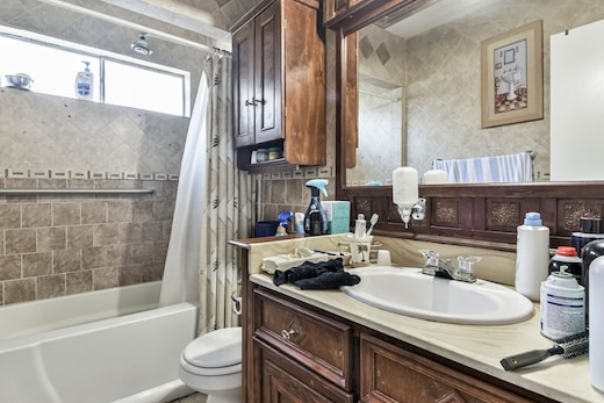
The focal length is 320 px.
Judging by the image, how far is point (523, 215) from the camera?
3.55 feet

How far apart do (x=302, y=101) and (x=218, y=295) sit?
50.8 inches

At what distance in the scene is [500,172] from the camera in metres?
1.14

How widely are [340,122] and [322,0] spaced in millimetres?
678

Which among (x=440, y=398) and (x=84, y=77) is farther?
(x=84, y=77)

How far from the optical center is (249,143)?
6.18 feet

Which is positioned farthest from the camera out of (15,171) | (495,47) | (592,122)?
(15,171)

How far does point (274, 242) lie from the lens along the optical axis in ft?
4.17

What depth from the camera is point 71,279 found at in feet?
6.93

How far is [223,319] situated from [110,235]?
3.61 feet

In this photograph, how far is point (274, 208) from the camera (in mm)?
2090

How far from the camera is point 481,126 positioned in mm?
1183

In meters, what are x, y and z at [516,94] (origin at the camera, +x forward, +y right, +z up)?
(1.10, 0.71, 0.36)

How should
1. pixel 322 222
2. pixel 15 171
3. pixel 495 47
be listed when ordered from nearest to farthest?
pixel 495 47, pixel 322 222, pixel 15 171

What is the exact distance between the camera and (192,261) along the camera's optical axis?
7.00ft

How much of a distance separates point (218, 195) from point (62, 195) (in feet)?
3.69

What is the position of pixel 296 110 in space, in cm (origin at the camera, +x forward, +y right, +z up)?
(165, -3, 48)

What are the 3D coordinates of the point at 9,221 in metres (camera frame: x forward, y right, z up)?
(1.89, -1.87, -0.13)

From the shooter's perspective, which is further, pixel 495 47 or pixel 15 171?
pixel 15 171

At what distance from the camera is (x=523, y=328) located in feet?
2.40

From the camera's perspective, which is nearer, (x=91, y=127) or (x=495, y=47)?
(x=495, y=47)

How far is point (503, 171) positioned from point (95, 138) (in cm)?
247

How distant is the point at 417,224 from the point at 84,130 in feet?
7.46
